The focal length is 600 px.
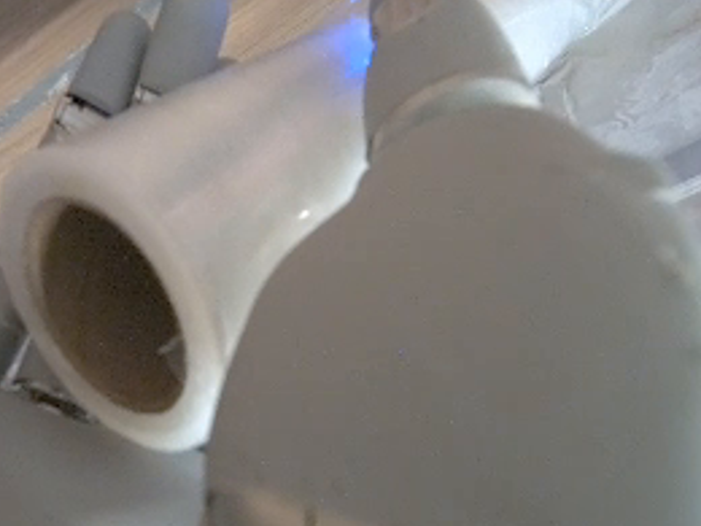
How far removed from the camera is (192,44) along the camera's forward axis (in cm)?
13.3

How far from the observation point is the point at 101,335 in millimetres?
89

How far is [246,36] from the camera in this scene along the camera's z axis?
0.323m

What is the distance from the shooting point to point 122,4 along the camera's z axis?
21.2 centimetres

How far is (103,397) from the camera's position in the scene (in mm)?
86

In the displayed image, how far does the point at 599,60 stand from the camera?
0.482 meters

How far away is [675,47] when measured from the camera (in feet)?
1.579

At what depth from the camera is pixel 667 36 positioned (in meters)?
0.481

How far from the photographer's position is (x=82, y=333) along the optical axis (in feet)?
0.285
